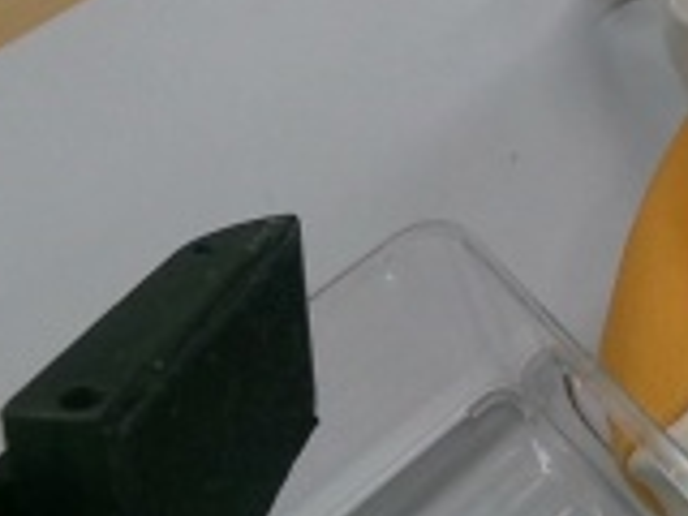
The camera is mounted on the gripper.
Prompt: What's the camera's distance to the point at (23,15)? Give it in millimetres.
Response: roughly 420mm

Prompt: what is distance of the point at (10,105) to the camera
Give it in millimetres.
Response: roughly 361mm

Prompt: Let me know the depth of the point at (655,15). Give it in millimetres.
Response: roughly 293mm

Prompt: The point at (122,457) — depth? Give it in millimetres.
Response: roughly 70mm

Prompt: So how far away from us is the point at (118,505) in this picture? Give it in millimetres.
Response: roughly 71mm

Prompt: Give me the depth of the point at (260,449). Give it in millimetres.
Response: roughly 92mm

